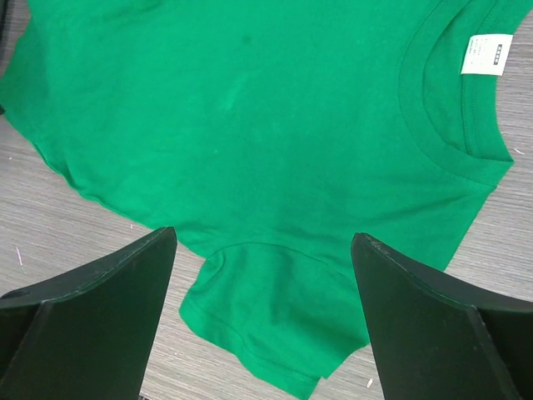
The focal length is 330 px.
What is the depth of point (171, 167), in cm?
34.6
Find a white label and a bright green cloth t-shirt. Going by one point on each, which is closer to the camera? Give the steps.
White label: pixel (487, 52), depth ≈ 26.7 cm
Bright green cloth t-shirt: pixel (275, 129), depth ≈ 31.8 cm
Compare the depths: 26.7 < 31.8
Closer: white label
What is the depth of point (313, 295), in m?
0.297
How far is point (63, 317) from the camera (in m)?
0.069
